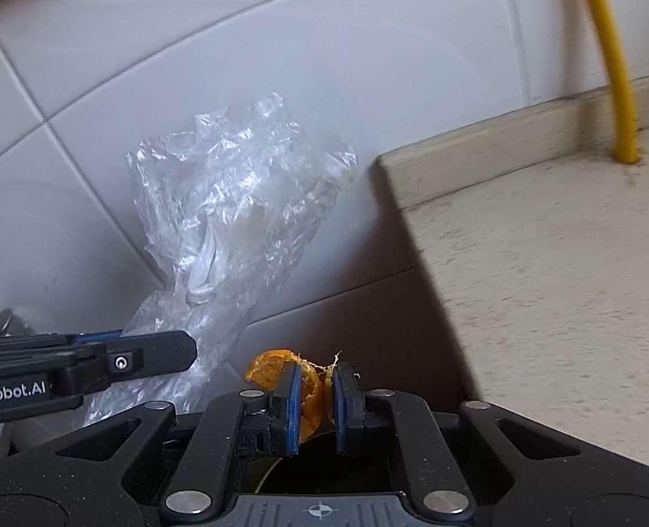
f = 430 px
What is the distance between the camera and the counter seen at [613, 299]? Measure in millimetres. Roughly is fine.
Answer: Around 210 mm
What's the 3D distance the counter seen at [613, 299] to the spot at pixel [601, 166]? Measure in millimetres. Roughly is fine.
Answer: Around 120 mm
For my depth test, please say which of the spot at pixel [128, 222] and the spot at pixel [480, 18] is the farther object.
Answer: The spot at pixel [128, 222]
